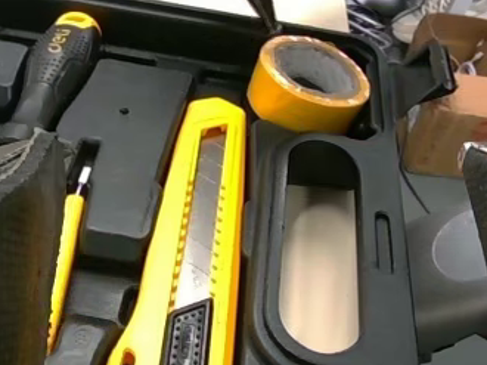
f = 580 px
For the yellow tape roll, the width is 4.4cm.
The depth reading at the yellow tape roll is 23.8cm.
